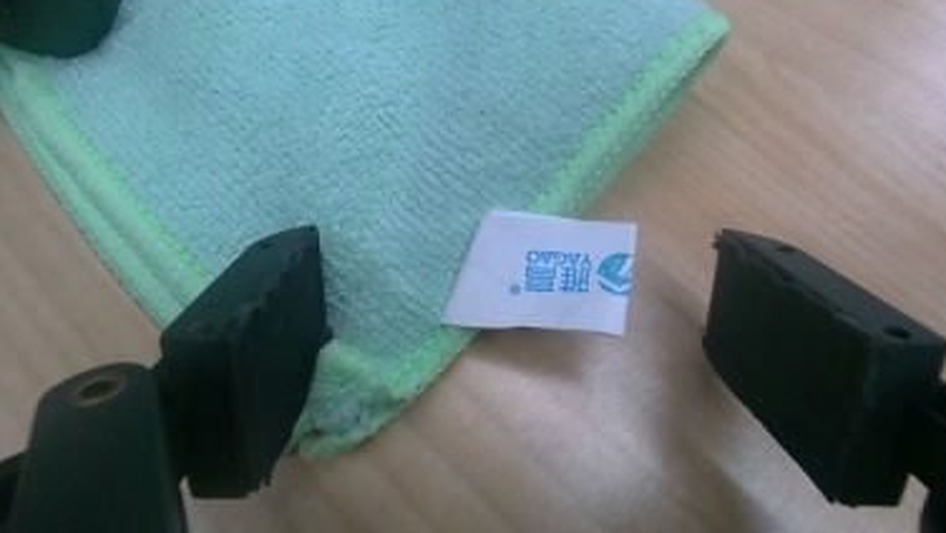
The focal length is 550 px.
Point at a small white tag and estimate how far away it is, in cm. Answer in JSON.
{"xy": [547, 275], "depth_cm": 9.7}
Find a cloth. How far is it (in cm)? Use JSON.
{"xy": [371, 84], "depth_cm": 10.5}
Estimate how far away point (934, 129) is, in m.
0.128
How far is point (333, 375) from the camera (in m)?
0.086
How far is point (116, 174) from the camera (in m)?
0.110
